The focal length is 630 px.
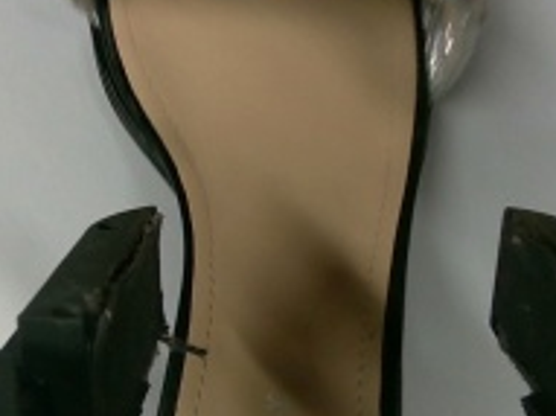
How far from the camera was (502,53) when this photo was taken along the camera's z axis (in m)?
0.168

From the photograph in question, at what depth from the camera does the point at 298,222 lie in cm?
13.8

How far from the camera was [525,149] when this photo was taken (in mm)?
167

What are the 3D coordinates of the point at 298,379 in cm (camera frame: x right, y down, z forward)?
(0.4, 3.5, 12.8)

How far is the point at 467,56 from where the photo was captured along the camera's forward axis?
152 millimetres

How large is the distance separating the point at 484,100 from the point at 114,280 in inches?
4.86

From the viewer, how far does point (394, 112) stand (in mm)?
146

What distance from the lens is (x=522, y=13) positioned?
16.8cm

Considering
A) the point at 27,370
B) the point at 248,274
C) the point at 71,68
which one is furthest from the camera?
the point at 71,68

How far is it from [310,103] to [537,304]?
0.248 feet

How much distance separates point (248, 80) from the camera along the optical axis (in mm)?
144

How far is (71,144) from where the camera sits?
6.64 inches

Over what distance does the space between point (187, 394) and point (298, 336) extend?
0.083 feet

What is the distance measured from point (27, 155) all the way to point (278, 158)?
0.073m

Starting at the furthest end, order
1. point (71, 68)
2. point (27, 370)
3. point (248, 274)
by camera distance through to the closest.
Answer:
point (71, 68)
point (248, 274)
point (27, 370)

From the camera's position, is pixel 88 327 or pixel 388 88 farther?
pixel 388 88

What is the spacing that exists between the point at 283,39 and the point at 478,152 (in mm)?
61

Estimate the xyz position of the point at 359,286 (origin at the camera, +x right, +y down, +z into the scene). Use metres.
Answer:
(0.017, 0.017, 0.134)

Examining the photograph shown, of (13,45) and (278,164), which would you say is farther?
(13,45)

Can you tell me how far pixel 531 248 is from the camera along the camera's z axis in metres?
0.086

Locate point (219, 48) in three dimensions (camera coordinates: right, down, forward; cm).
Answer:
(-1.3, -3.7, 14.4)
